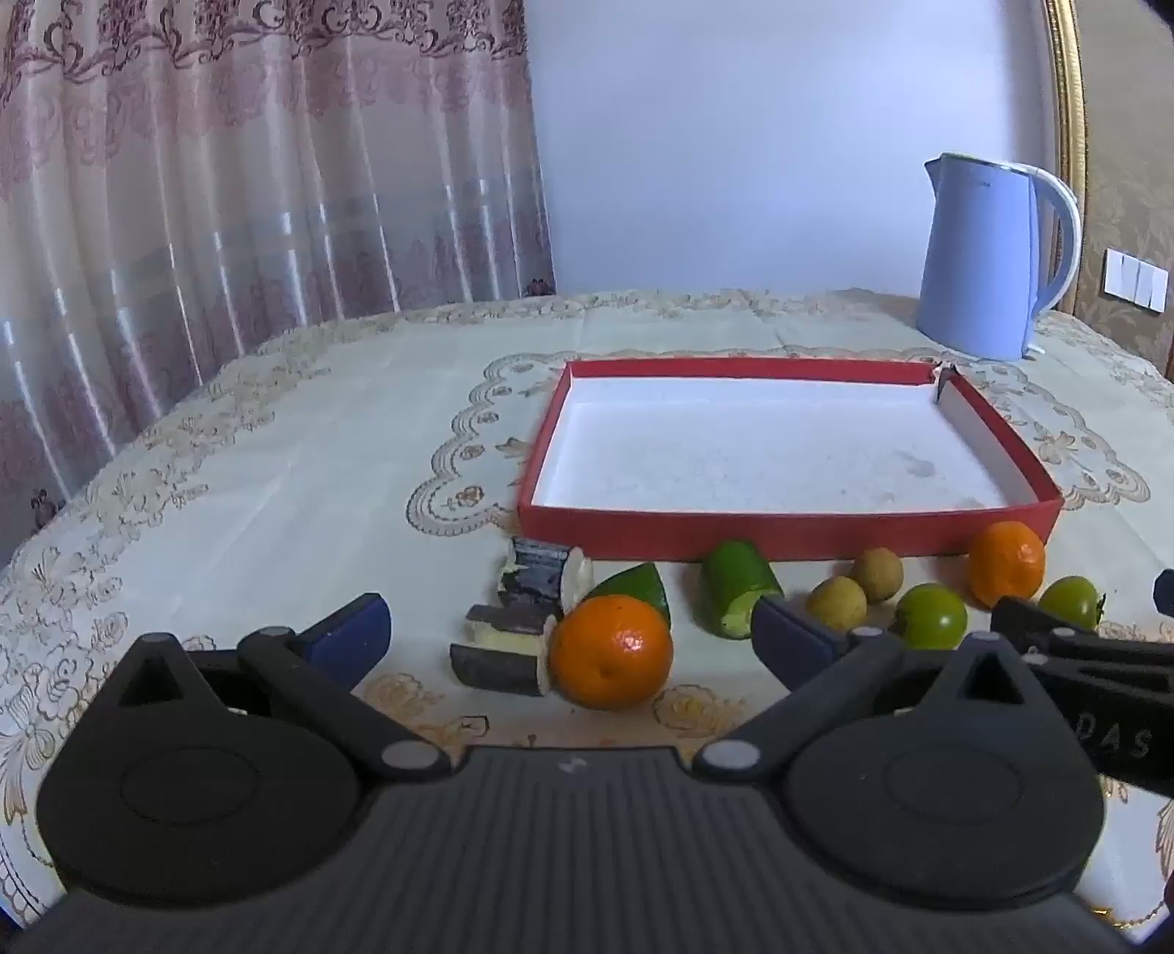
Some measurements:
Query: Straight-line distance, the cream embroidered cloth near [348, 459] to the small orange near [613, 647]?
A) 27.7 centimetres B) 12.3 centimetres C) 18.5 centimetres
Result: A
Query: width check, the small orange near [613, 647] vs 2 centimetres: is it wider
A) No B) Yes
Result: B
